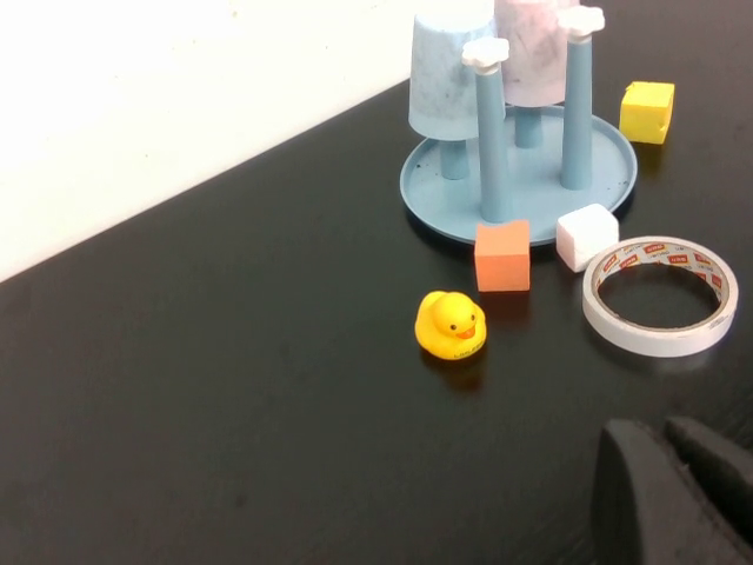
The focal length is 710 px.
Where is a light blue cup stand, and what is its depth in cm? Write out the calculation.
Position in the image: (555, 159)
Edge pixels: (405, 201), (606, 123)
Apparent size = √((606 − 405)² + (201 − 123)²) = 216 px
True size ≈ 20.2 cm
Depth = focal length × true size / apparent size = 710 × 20.2 / 216 = 66.4 cm
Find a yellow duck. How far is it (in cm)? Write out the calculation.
Position in the image: (451, 324)
Edge pixels: (415, 325), (485, 325)
Apparent size = 485 − 415 = 70 px
True size ≈ 4.9 cm
Depth = focal length × true size / apparent size = 710 × 4.9 / 70 = 49.7 cm
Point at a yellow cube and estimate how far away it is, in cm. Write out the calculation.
Position in the image: (647, 102)
Edge pixels: (642, 141), (649, 83)
Apparent size = √((649 − 642)² + (141 − 83)²) = 58 px
True size ≈ 5.3 cm
Depth = focal length × true size / apparent size = 710 × 5.3 / 58 = 64.9 cm
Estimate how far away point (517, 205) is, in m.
0.612
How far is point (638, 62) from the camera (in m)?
0.762
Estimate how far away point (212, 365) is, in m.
0.527
